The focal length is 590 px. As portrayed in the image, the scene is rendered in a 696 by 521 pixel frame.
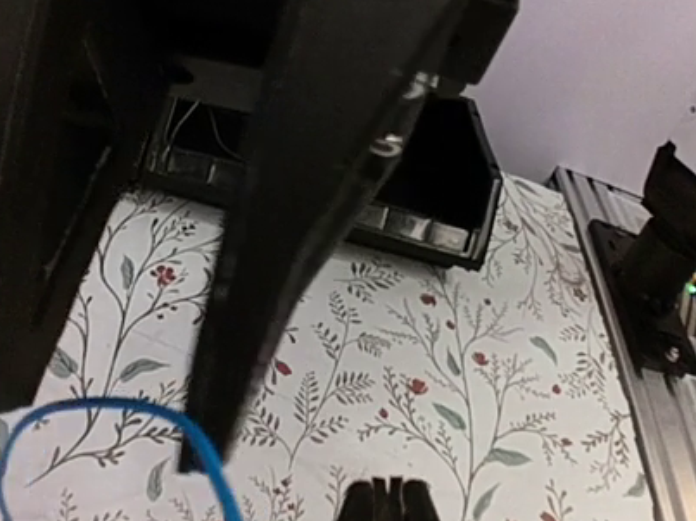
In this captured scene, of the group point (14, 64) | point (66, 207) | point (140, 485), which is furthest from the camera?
point (140, 485)

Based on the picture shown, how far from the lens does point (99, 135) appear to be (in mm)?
104

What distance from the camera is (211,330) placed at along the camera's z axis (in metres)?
0.072

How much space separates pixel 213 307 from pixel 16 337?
0.108 feet

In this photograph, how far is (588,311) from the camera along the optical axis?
17.71 inches

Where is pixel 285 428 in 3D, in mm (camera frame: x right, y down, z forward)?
(-32, 86, 293)

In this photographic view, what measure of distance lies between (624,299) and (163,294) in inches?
14.32

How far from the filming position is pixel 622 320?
44.6cm

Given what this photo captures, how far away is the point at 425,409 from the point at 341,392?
50 mm

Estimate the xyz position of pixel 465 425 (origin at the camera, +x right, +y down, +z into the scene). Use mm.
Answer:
(67, 96, 328)

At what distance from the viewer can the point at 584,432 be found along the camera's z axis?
13.59 inches

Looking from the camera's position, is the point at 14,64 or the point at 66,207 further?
the point at 66,207

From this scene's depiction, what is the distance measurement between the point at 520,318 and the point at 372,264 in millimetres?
116

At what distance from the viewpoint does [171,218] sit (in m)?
0.389

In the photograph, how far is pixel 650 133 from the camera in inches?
24.37

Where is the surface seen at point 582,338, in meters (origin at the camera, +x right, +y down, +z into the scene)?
(0.176, 0.062, 0.420)

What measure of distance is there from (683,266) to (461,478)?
0.905 feet

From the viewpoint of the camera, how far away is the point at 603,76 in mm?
585

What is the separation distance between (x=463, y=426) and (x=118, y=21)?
292 millimetres

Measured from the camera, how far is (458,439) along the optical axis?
317mm

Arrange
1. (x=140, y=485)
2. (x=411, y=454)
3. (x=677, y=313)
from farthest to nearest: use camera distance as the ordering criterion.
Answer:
(x=677, y=313) > (x=411, y=454) > (x=140, y=485)

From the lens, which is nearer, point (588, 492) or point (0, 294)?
point (0, 294)

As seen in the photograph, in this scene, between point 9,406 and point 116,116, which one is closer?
point 9,406
